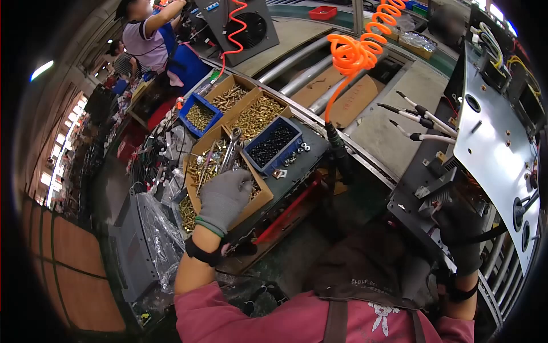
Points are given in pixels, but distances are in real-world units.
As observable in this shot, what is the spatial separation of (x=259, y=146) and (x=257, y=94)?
0.618 feet

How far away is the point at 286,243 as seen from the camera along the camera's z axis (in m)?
1.107

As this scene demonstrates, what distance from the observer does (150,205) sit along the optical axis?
16.00 inches

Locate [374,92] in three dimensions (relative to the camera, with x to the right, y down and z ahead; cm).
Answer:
(39.9, -34.9, 64.3)

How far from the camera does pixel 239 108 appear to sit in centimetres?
51.8

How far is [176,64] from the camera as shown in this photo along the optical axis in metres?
0.711

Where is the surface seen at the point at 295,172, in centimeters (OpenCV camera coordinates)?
(2.9, 0.4, 43.7)

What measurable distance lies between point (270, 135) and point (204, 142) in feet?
0.678

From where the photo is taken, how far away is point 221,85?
0.578 m

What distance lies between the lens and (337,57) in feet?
0.756

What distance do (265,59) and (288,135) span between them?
519mm

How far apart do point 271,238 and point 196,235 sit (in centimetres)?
56.8

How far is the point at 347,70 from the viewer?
9.59 inches

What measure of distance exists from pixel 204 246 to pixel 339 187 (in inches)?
35.98

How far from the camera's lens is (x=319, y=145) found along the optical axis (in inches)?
17.40

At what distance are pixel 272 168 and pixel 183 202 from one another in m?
0.294

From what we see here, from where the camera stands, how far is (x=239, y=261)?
2.548 feet

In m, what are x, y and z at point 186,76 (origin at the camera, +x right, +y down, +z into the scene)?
(-0.534, -0.518, 0.754)
